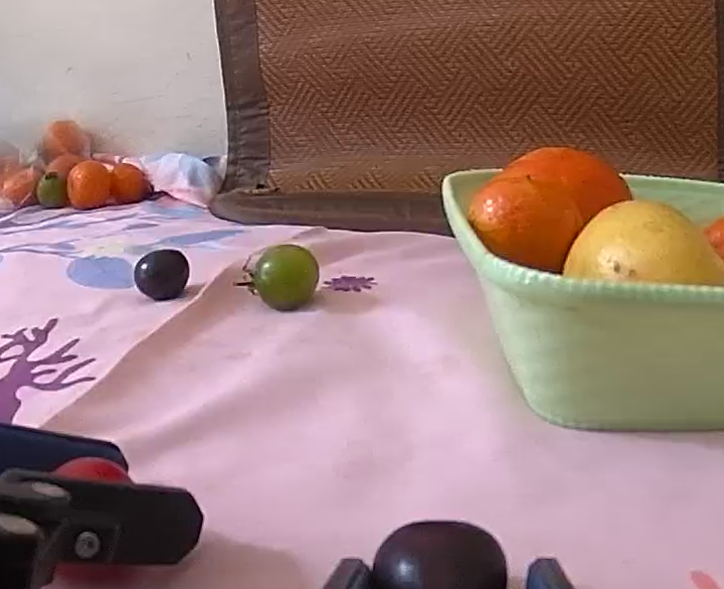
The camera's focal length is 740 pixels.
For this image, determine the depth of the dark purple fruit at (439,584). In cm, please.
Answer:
13.4
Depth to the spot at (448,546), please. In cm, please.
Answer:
13.9
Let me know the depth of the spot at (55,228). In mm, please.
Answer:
491
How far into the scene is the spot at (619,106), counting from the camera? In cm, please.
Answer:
46.8
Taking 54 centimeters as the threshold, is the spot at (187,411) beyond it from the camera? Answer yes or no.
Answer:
No.
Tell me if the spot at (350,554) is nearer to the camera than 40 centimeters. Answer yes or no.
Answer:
Yes.
